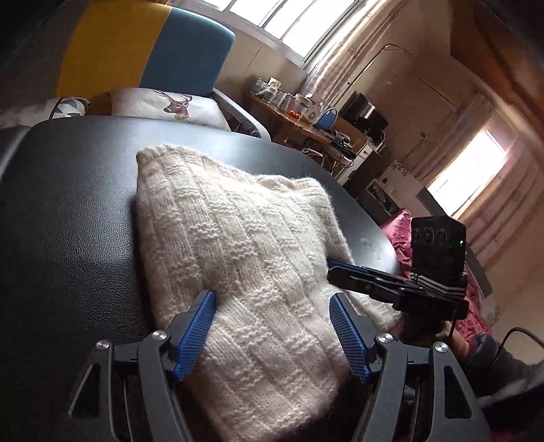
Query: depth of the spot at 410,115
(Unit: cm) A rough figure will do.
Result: 203 cm
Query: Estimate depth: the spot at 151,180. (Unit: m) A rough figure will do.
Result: 0.15 m
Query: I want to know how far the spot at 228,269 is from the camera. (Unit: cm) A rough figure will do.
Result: 13 cm
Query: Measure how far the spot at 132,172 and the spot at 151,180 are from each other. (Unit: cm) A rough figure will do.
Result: 11 cm
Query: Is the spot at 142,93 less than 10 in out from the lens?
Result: Nope
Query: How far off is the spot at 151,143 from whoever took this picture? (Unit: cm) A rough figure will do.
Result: 28 cm
